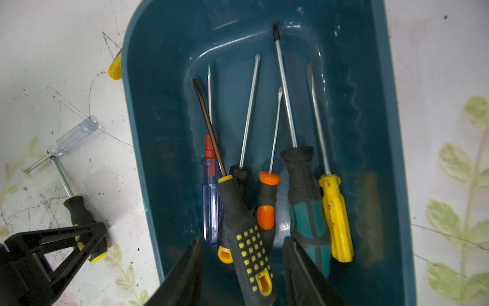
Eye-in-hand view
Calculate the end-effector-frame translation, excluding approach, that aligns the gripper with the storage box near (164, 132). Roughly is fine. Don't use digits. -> Seven centimetres to the left / three centimetres up
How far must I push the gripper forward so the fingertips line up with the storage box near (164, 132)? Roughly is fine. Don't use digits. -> Eight centimetres
